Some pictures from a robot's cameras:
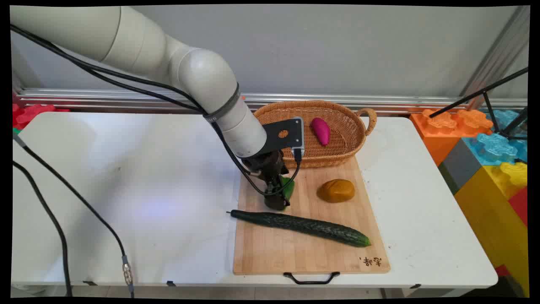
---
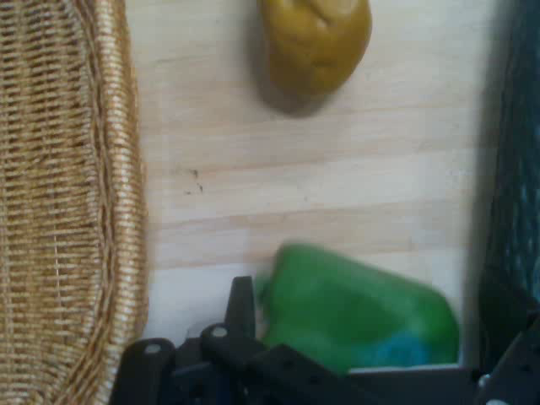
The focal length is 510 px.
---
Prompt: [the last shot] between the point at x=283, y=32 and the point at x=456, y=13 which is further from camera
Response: point at x=456, y=13

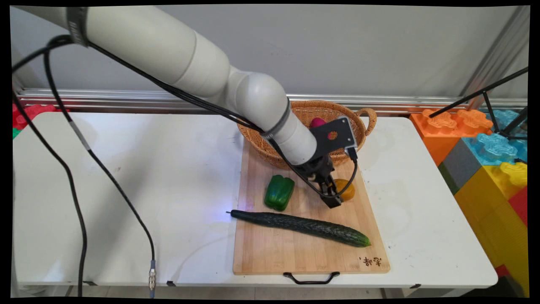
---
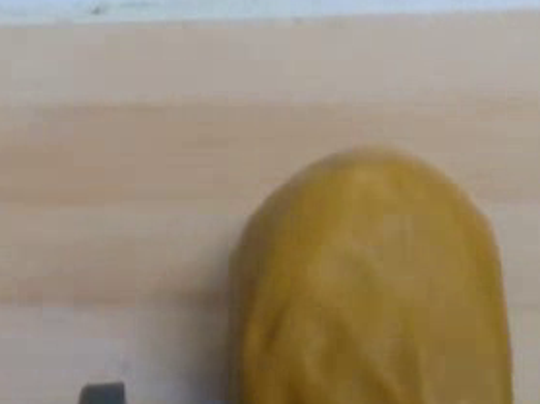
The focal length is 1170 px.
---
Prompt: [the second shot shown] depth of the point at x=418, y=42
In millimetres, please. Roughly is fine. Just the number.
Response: 271

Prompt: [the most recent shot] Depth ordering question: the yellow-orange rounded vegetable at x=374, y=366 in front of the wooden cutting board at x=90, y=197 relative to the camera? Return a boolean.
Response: true

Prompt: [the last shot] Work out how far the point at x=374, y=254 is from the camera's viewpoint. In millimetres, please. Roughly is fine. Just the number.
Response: 213

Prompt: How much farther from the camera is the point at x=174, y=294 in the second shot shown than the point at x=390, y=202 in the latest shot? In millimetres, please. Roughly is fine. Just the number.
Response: 52

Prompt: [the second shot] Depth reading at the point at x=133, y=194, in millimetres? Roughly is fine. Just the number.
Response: 252

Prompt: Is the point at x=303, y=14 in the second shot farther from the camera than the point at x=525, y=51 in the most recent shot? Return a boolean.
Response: false

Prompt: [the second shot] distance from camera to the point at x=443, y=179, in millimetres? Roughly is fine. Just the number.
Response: 263

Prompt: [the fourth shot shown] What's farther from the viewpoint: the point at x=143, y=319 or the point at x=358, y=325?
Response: point at x=143, y=319

